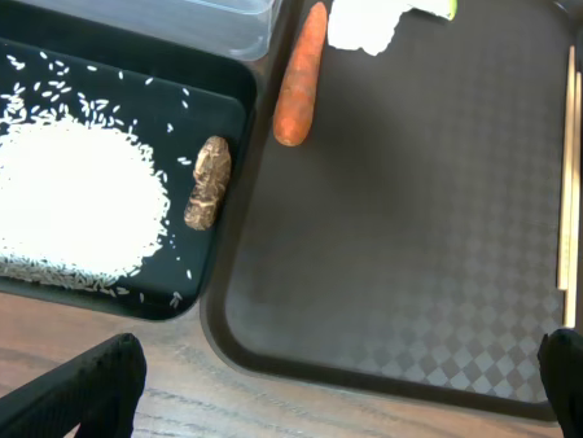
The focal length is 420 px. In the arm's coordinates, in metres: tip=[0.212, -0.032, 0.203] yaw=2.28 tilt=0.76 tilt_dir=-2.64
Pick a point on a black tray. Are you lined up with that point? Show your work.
Black tray: pixel (382, 293)
Going straight down, the gripper lands at: (281, 336)
Error right in the image ≈ 0.073 m
Error up in the image ≈ 0.032 m
Image right, in the arm's axes = (cos(yaw), sin(yaw)) = (cos(2.28), sin(2.28)) = (-0.651, 0.759)
Image up, in the arm's axes = (-sin(yaw), cos(yaw)) = (-0.759, -0.651)
Move = error right × image right + error up × image up = 0.073 × (-0.651, 0.759) + 0.032 × (-0.759, -0.651) = (-0.072, 0.035) m
Target = tip + move = (0.212, -0.032) + (-0.072, 0.035) = (0.140, 0.003) m
Length of the move = √((-0.072)² + 0.035²) = 0.080 m
Lined up (within 0.02 m)? 0.080 ≥ 0.02, so no
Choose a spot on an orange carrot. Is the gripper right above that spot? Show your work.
Orange carrot: pixel (296, 101)
Going straight down, the gripper lands at: (281, 336)
Error right in the image ≈ 0.001 m
Error up in the image ≈ 0.179 m
Image right, in the arm's axes = (cos(yaw), sin(yaw)) = (cos(2.28), sin(2.28)) = (-0.651, 0.759)
Image up, in the arm's axes = (-sin(yaw), cos(yaw)) = (-0.759, -0.651)
Move = error right × image right + error up × image up = 0.001 × (-0.651, 0.759) + 0.179 × (-0.759, -0.651) = (-0.137, -0.116) m
Target = tip + move = (0.212, -0.032) + (-0.137, -0.116) = (0.075, -0.148) m
Length of the move = √((-0.137)² + (-0.116)²) = 0.180 m
Lined up (within 0.02 m)? 0.180 ≥ 0.02, so no
